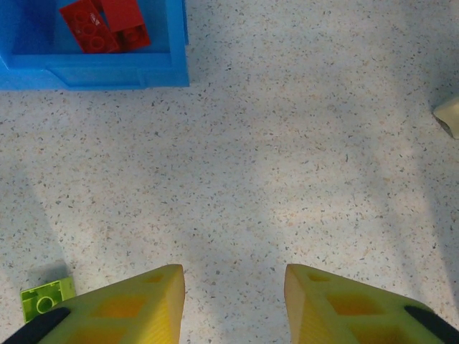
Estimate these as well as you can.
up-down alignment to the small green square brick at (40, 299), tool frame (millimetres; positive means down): +116
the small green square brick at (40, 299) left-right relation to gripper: left
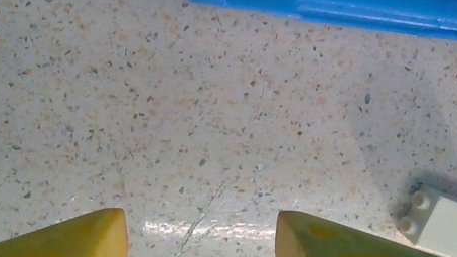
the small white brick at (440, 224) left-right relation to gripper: right
